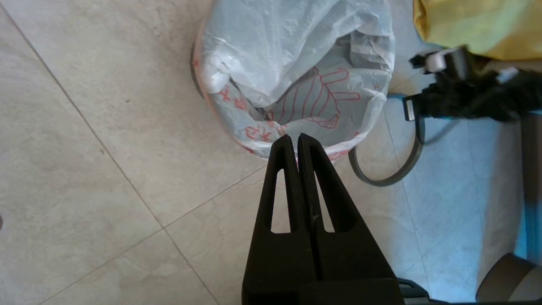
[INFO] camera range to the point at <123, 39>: 505 mm
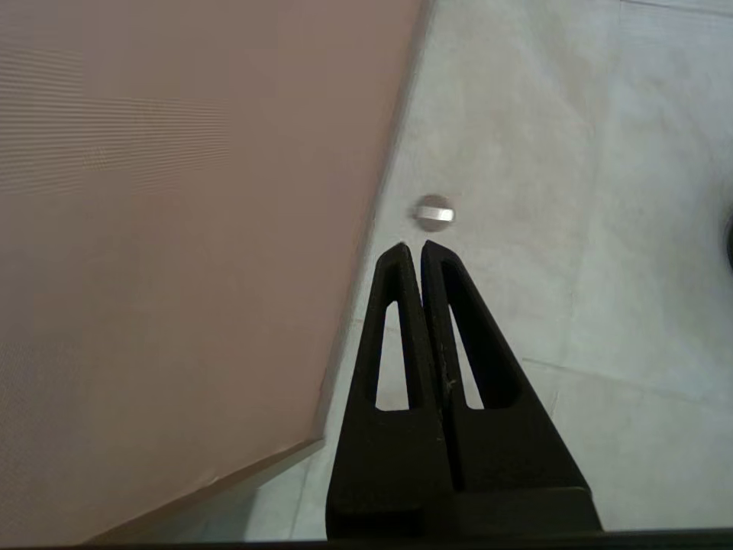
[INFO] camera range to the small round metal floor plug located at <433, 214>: 759 mm
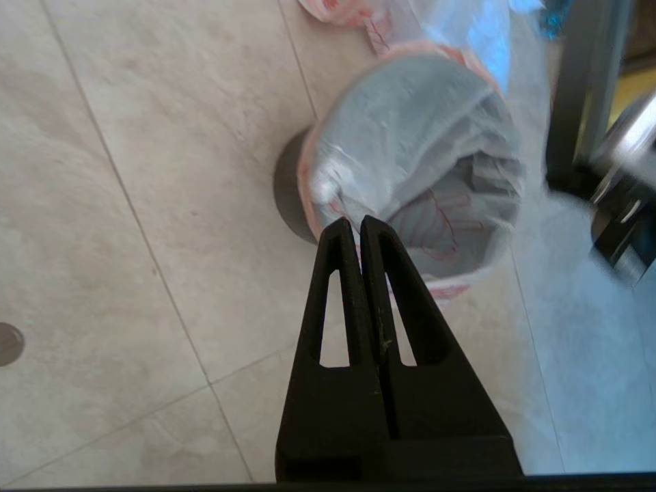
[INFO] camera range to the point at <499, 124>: 482 mm
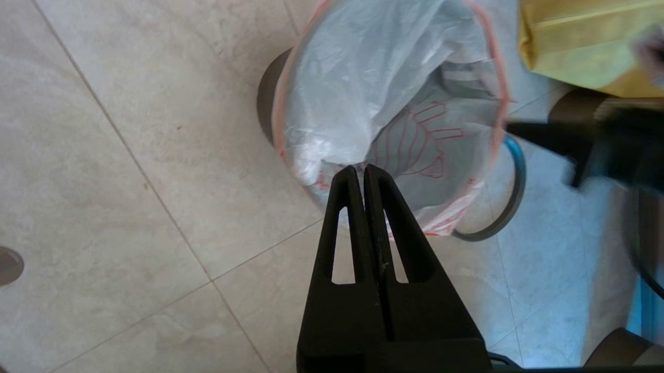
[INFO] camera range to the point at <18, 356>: 523 mm
